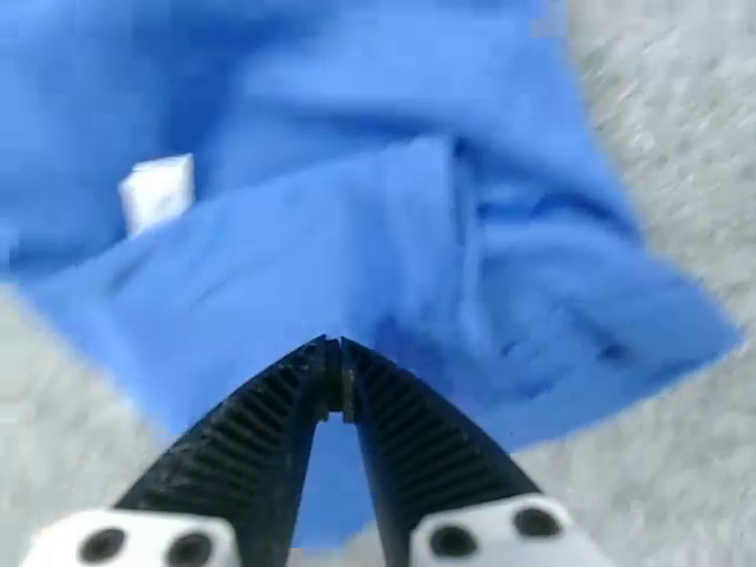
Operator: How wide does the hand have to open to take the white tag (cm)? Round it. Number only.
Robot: 2
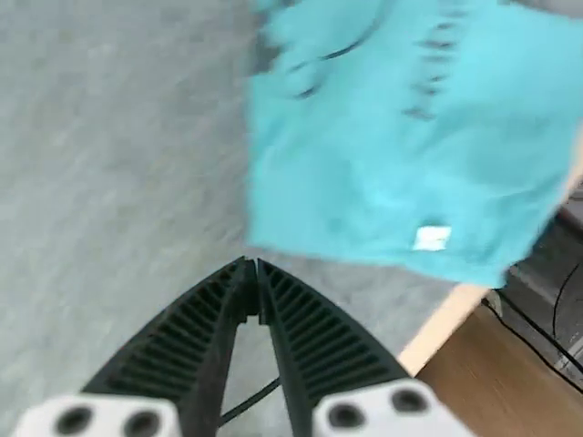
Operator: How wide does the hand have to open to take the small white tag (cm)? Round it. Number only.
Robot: 2
